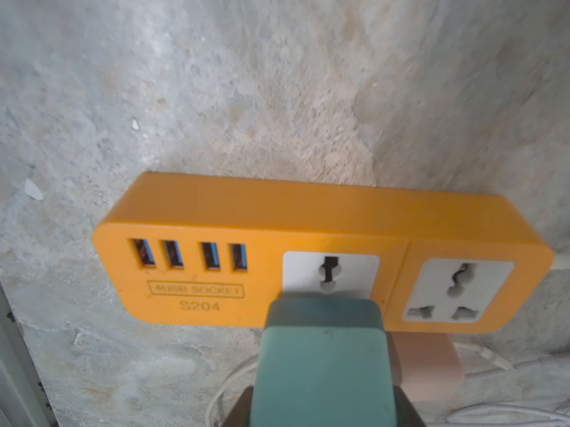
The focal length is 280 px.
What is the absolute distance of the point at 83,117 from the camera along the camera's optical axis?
0.363 feet

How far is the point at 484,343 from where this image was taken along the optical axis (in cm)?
16.5

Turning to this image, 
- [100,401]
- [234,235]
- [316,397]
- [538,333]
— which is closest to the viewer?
[316,397]

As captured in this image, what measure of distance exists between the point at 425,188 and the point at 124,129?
0.117 m

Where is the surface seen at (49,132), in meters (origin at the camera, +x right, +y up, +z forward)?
(-0.082, 0.026, 0.115)

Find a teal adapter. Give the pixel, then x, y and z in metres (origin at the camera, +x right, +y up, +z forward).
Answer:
[322,363], at (0.011, -0.039, 0.075)

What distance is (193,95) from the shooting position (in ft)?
0.339

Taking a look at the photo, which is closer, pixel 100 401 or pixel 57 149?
pixel 57 149

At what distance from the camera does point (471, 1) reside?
82 mm

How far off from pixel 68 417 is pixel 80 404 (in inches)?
1.20

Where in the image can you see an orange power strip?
(322, 227)

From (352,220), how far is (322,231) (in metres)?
0.012

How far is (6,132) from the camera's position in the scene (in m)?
0.116

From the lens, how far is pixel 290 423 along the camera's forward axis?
0.067m

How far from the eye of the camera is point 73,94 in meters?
0.107

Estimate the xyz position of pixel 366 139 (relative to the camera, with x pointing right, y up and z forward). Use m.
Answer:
(0.031, 0.025, 0.105)

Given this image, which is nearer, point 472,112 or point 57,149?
point 472,112

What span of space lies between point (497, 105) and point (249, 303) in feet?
0.365

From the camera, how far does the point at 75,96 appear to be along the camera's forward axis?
10.7 centimetres

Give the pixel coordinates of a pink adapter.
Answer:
(426,367)
